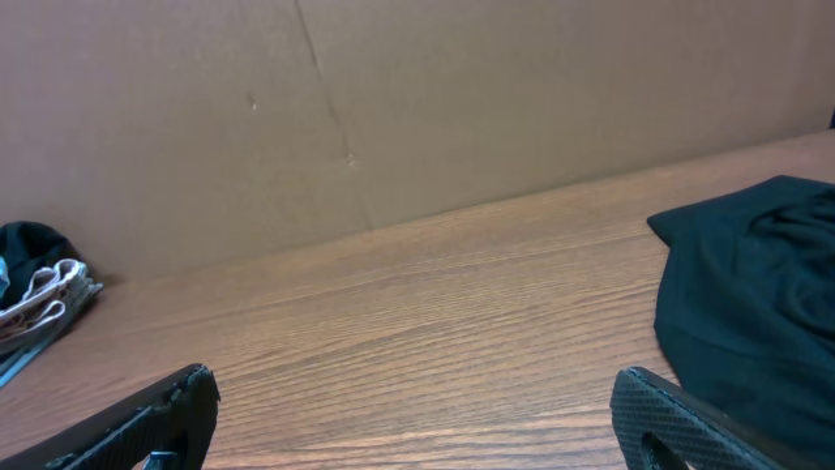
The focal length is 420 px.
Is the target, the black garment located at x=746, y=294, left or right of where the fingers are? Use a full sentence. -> In the photo, the black garment located at x=746, y=294 is found to the right of the gripper.
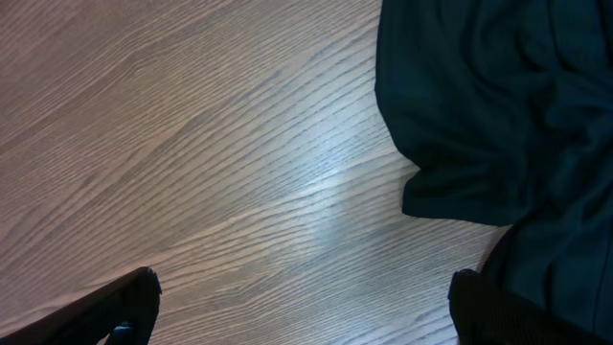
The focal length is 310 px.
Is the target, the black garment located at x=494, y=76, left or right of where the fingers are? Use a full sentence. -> In the photo, the black garment located at x=494, y=76 is found to the right of the gripper.
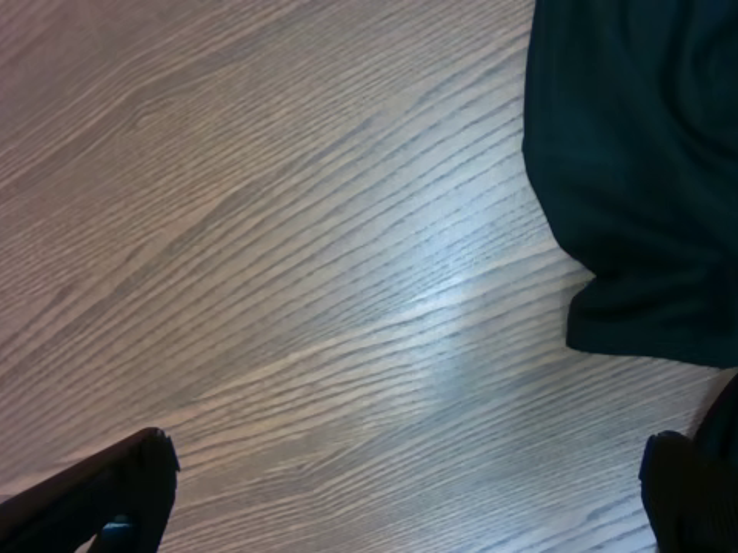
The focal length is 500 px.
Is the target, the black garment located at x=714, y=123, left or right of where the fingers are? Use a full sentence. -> In the photo, the black garment located at x=714, y=123 is found to the right of the gripper.
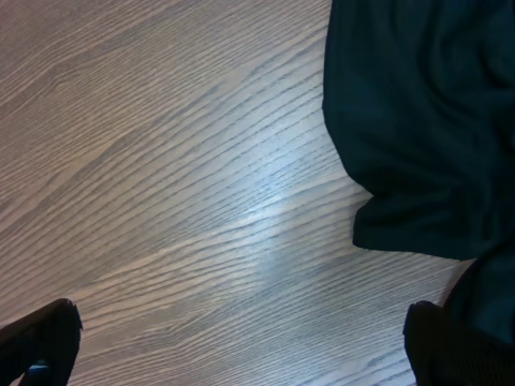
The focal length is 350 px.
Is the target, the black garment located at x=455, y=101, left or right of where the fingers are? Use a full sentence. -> In the photo, the black garment located at x=455, y=101 is found to the right of the gripper.
